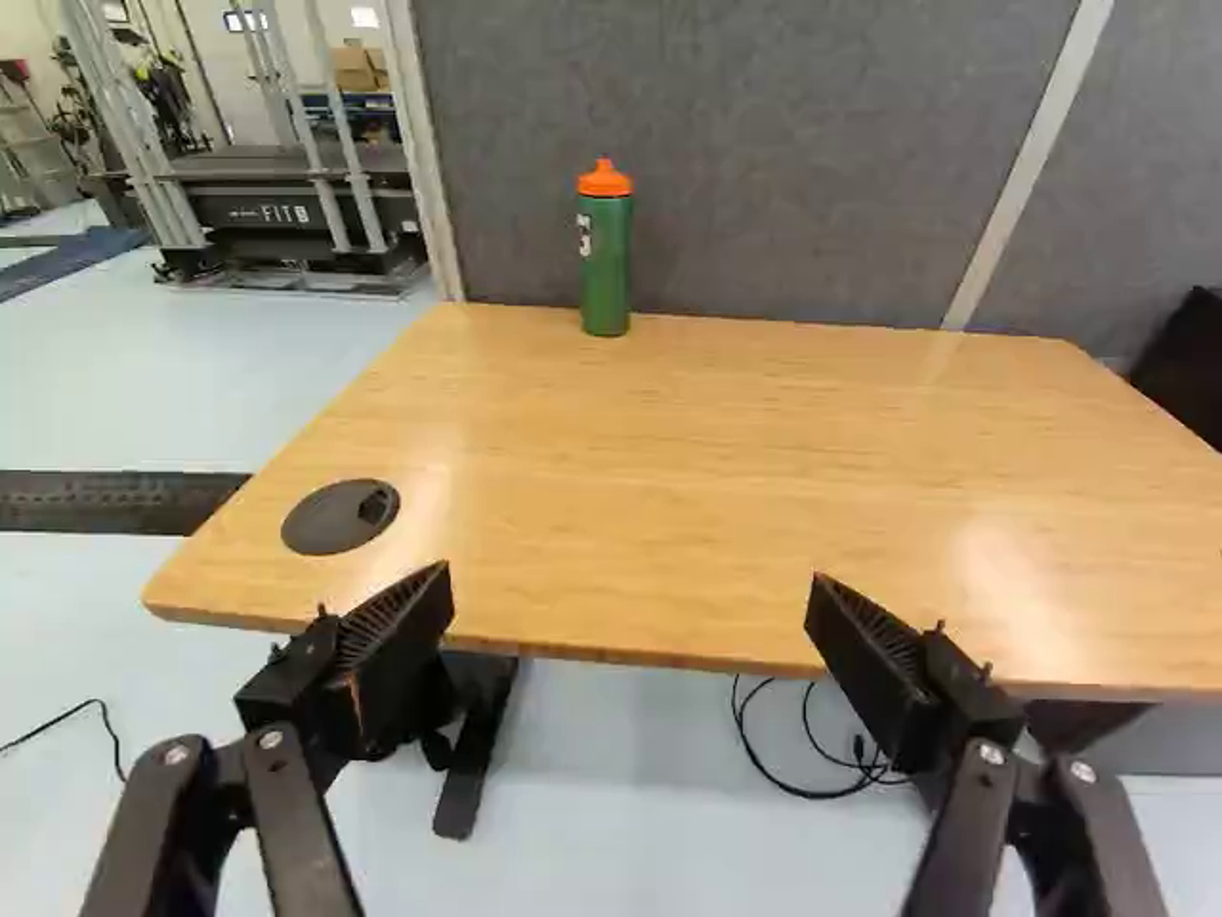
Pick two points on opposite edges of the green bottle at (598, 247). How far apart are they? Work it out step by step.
True size ~ 6.5 cm
Edge pixels: (579, 247), (627, 247)
Apparent size = 627 - 579 = 48 px
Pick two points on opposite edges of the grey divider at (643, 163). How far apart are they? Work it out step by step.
True size ~ 81.1 cm
Edge pixels: (442, 163), (1011, 163)
Apparent size = 1011 - 442 = 569 px
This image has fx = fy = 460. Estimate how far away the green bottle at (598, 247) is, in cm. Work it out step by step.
Depth = focal length * true size / apparent size = 460 * 6.5 / 48 = 62.3 cm
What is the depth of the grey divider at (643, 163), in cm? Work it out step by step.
Depth = focal length * true size / apparent size = 460 * 81.1 / 569 = 65.6 cm
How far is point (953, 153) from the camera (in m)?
0.619
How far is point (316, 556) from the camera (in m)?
0.363
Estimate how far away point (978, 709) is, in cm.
11.0
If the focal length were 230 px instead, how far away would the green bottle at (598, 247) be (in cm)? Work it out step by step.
Depth = focal length * true size / apparent size = 230 * 6.5 / 48 = 31.1 cm
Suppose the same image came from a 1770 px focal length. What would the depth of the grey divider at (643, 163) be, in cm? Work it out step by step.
Depth = focal length * true size / apparent size = 1770 * 81.1 / 569 = 252.3 cm
